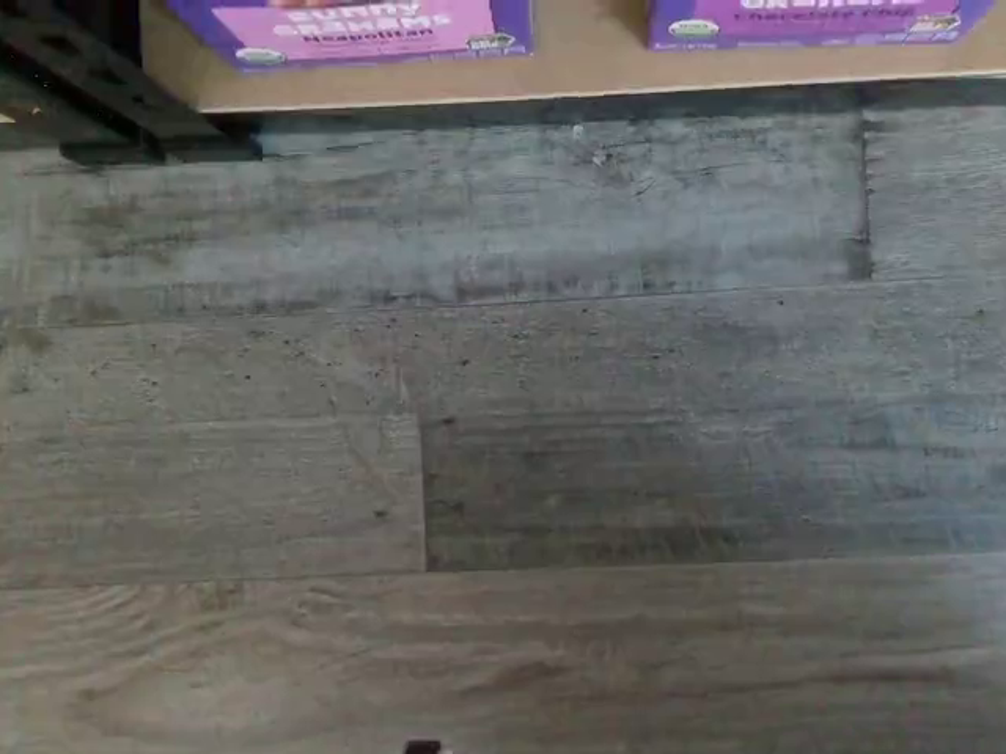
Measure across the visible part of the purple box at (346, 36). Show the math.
True span ≈ 13.9 cm
Endpoints: (198, 36), (532, 36)
Apparent span = 532 − 198 = 334 px
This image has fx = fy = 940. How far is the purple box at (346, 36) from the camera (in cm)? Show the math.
Distance from the camera = focal length × true span / apparent span = 940 × 13.9 / 334 = 39.1 cm
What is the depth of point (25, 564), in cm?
52.4
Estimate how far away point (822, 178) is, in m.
0.498
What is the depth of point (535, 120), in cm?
51.0
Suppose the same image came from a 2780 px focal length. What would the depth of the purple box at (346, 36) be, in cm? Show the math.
Distance from the camera = focal length × true span / apparent span = 2780 × 13.9 / 334 = 115.7 cm
